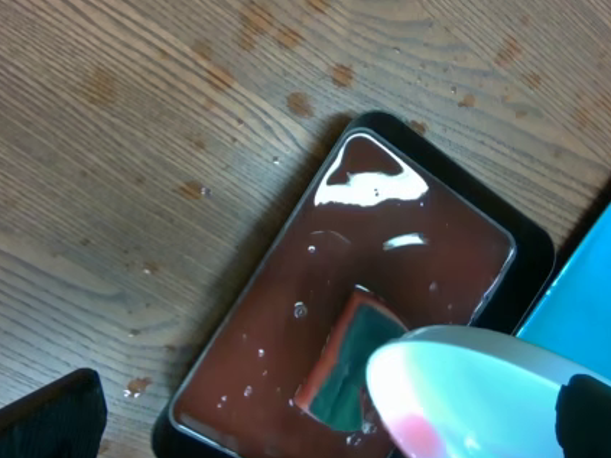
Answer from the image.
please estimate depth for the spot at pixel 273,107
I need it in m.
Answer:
Roughly 0.328 meters
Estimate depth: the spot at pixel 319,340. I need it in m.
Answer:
Roughly 0.348 meters
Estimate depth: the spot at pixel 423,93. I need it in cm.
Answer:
Roughly 34.5 centimeters
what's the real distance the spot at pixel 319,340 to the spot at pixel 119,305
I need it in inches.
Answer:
Roughly 5.6 inches
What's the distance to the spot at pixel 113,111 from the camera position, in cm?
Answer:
Roughly 31.1 centimeters
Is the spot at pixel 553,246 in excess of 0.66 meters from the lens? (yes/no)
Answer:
No
